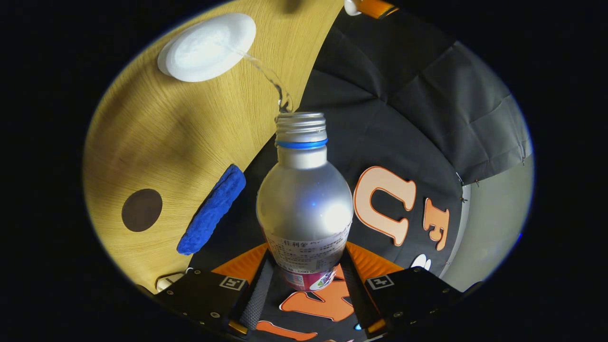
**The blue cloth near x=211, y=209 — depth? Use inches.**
Approx. 12.1 in.

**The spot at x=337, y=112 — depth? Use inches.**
Approx. 21.2 in.

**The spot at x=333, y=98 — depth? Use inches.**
Approx. 20.9 in.

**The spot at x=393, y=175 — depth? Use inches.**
Approx. 20.2 in.

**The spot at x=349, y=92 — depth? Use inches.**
Approx. 20.5 in.

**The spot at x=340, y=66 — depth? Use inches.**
Approx. 18.3 in.

